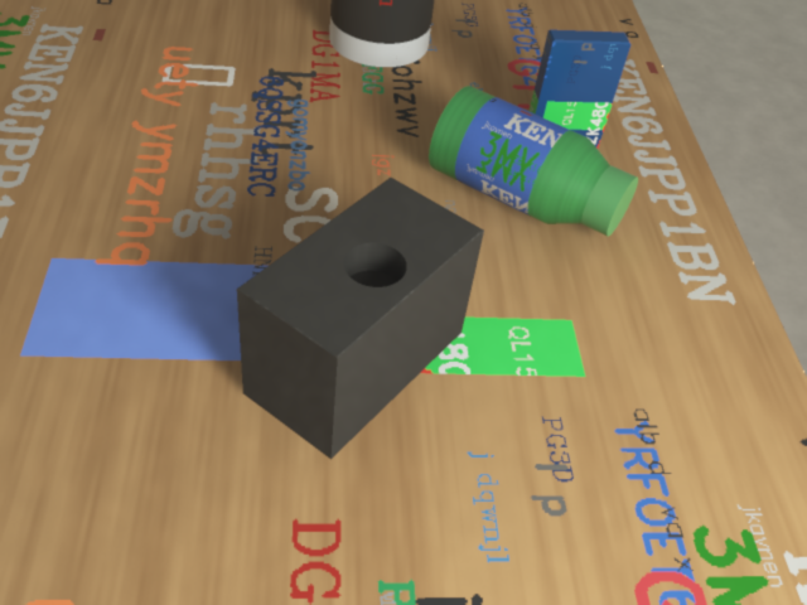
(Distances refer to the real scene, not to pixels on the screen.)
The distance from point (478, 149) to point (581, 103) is 7.0 centimeters.
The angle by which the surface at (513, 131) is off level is 24 deg.
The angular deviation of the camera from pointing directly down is 44 deg.
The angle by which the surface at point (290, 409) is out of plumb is 0 deg.
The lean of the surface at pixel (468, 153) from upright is 18 deg.
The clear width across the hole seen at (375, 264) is 2.2 centimeters.
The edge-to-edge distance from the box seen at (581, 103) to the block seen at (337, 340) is 12.4 centimeters.
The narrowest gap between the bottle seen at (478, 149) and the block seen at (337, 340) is 6.9 centimeters.
